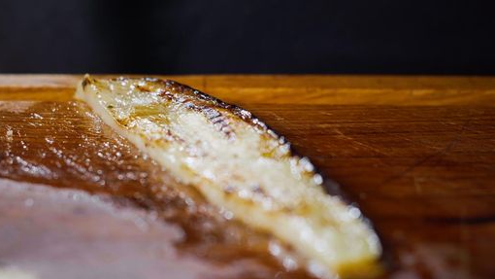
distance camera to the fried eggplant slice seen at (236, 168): 26.5 cm
